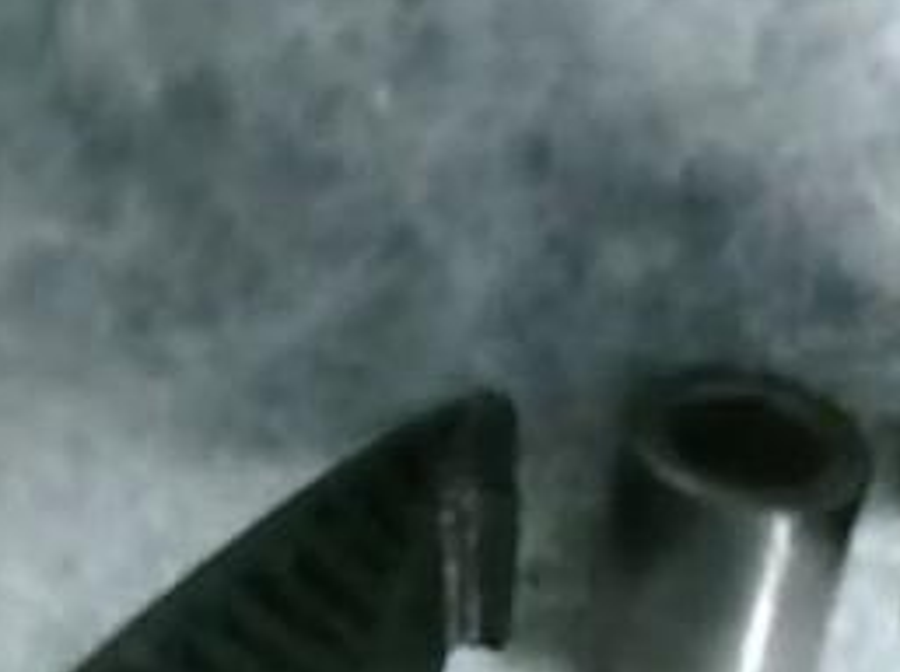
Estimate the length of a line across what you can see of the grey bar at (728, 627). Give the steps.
True size ~ 1.5 cm
Edges: (598, 592), (818, 651)
Size in the image = sqrt((818 - 598)**2 + (651 - 592)**2) = 228 px
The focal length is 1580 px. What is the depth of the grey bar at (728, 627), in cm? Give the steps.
Distance from the camera = focal length * true size / size in the image = 1580 * 1.5 / 228 = 10.4 cm
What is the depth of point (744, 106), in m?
0.109
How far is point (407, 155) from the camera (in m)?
0.111
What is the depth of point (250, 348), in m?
0.117
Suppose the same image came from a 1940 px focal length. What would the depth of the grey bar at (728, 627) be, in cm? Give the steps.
Distance from the camera = focal length * true size / size in the image = 1940 * 1.5 / 228 = 12.8 cm
